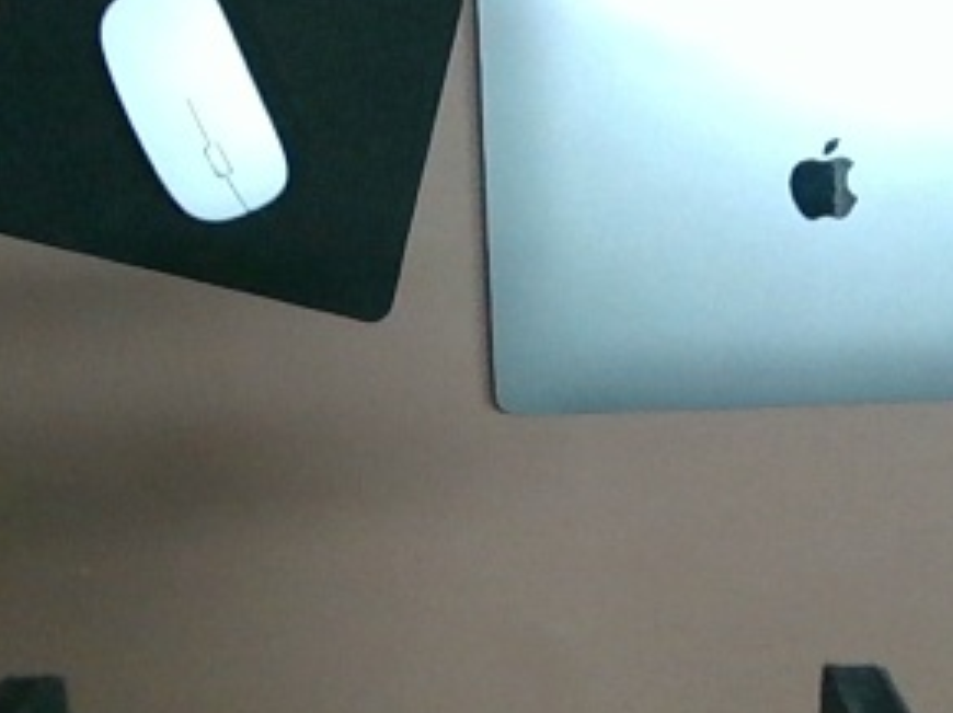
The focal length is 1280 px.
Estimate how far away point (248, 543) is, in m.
0.609
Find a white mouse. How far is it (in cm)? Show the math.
Location: (175, 64)
Edges: (134, 124), (248, 74)
Apparent size = √((248 − 134)² + (124 − 74)²) = 124 px
Real size ≈ 5.5 cm
Depth = focal length × real size ÷ apparent size = 1280 × 5.5 ÷ 124 = 56.8 cm
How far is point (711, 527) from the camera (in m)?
0.606
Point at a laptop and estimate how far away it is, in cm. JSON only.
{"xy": [803, 172], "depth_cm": 58.0}
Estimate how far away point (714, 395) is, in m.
0.593
